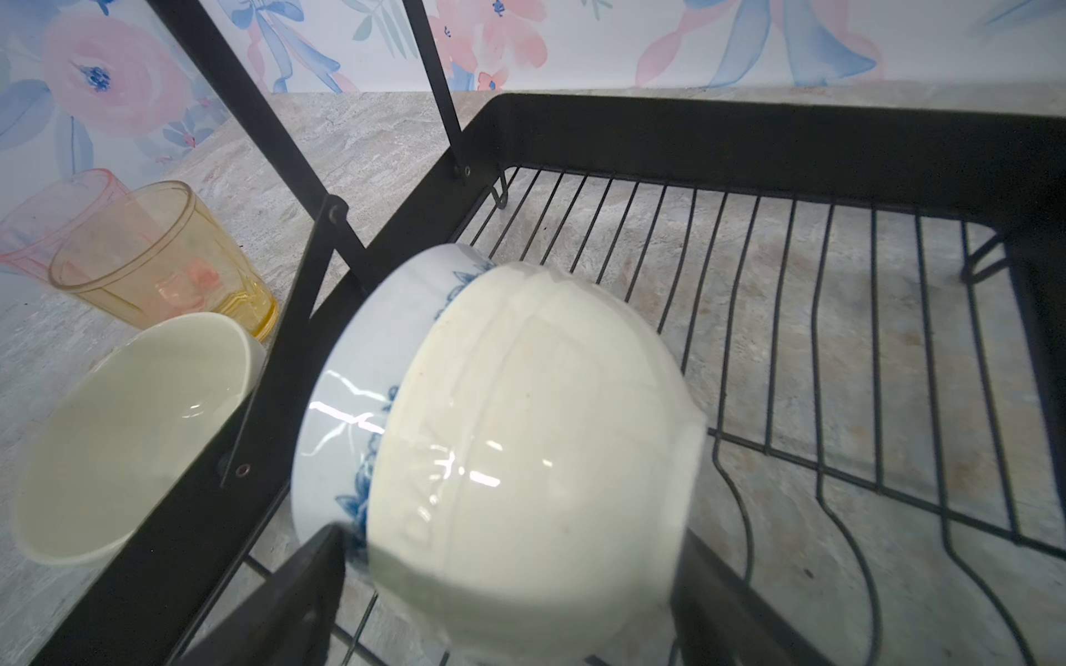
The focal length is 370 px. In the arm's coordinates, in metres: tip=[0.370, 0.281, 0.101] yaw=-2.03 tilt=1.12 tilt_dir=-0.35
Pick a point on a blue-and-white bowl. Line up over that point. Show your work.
Blue-and-white bowl: pixel (368, 362)
Where the gripper would land: (540, 580)
Offset right in the picture ≈ -0.023 m
Offset up in the picture ≈ 0.031 m
Picture right, in the arm's axes = (cos(yaw), sin(yaw)) = (cos(-2.03), sin(-2.03)) = (-0.443, -0.896)
Picture up, in the arm's axes = (-sin(yaw), cos(yaw)) = (0.896, -0.443)
Move = offset right × picture right + offset up × picture up = -0.023 × (-0.443, -0.896) + 0.031 × (0.896, -0.443) = (0.038, 0.007) m
New position = tip + move = (0.370, 0.281) + (0.038, 0.007) = (0.408, 0.288) m
Length of the move = √(0.038² + 0.007²) = 0.039 m
Lined up before moving (within 0.02 m)? 0.039 ≥ 0.02, so no
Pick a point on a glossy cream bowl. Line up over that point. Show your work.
Glossy cream bowl: pixel (538, 461)
Where the gripper would land: (540, 580)
Offset right in the picture ≈ 0.014 m
Offset up in the picture ≈ 0.009 m
Picture right, in the arm's axes = (cos(yaw), sin(yaw)) = (cos(-2.03), sin(-2.03)) = (-0.443, -0.896)
Picture up, in the arm's axes = (-sin(yaw), cos(yaw)) = (0.896, -0.443)
Move = offset right × picture right + offset up × picture up = 0.014 × (-0.443, -0.896) + 0.009 × (0.896, -0.443) = (0.002, -0.017) m
New position = tip + move = (0.370, 0.281) + (0.002, -0.017) = (0.372, 0.264) m
Length of the move = √(0.002² + (-0.017)²) = 0.017 m
Lined up before moving (within 0.02 m)? 0.017 < 0.02, so yes
